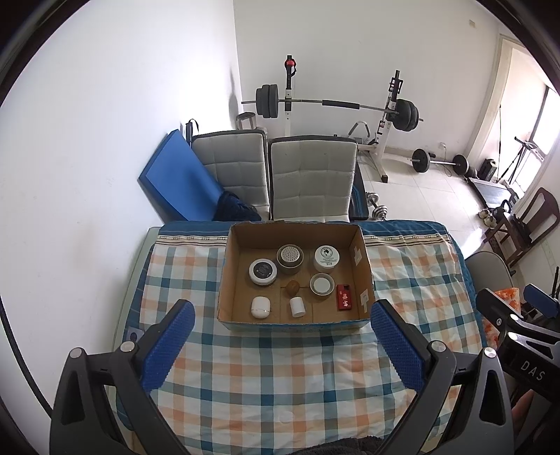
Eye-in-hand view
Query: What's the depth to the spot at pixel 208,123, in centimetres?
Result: 117.6
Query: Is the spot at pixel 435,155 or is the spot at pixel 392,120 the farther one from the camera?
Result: spot at pixel 435,155
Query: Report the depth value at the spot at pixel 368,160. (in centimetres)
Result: 214.6
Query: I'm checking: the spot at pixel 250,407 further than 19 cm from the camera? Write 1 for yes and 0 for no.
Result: 1
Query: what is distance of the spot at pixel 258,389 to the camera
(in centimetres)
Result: 40.0
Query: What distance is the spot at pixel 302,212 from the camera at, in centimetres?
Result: 109.0
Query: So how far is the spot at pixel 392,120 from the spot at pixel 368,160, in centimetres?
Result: 59.7
